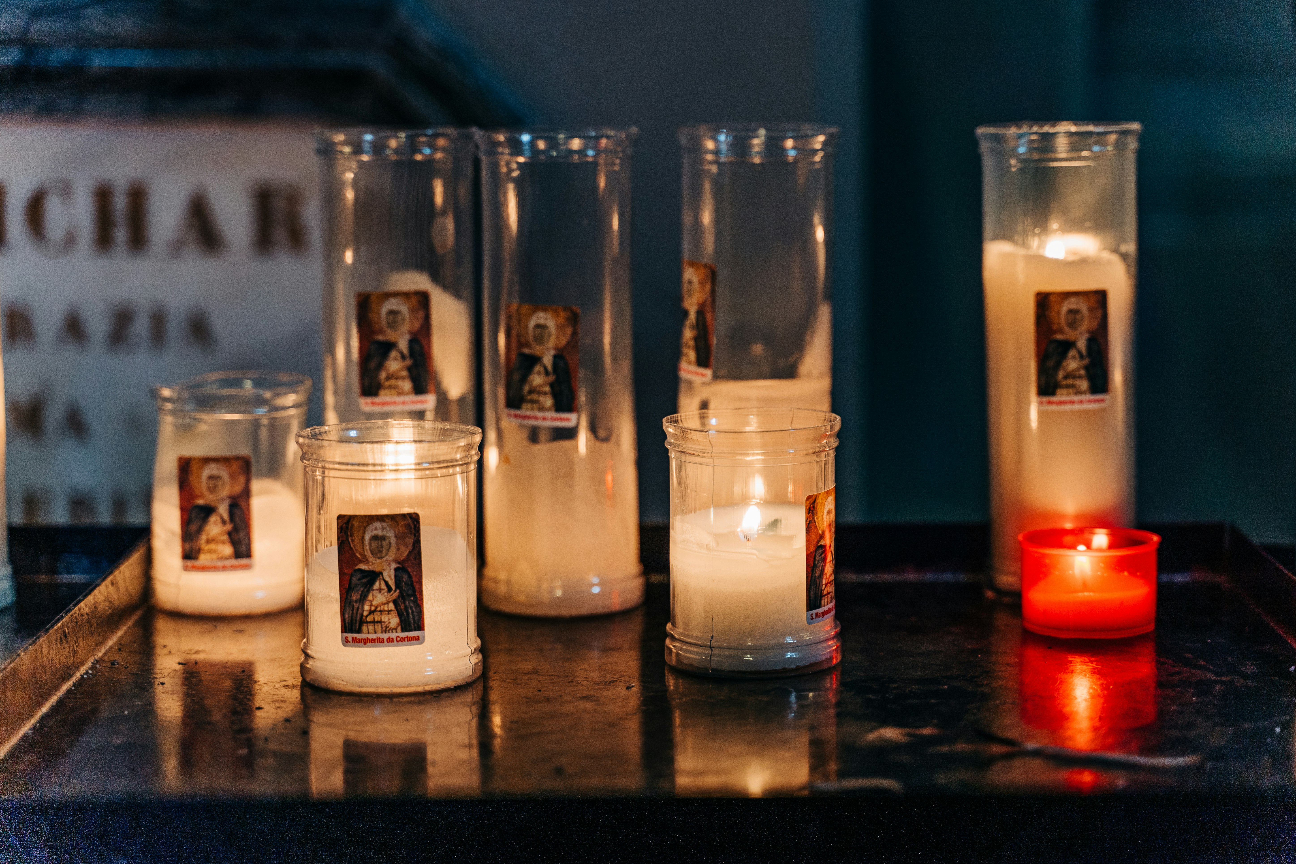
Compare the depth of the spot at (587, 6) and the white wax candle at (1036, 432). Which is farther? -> the spot at (587, 6)
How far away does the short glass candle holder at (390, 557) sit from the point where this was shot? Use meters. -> approx. 0.726m
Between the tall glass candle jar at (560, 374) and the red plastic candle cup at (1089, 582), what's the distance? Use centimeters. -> approx. 21.3cm
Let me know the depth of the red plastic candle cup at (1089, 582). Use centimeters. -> approx. 78.1cm
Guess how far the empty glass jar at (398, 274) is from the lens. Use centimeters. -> approx. 82.1cm
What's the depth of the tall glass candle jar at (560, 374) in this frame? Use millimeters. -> approx. 809mm
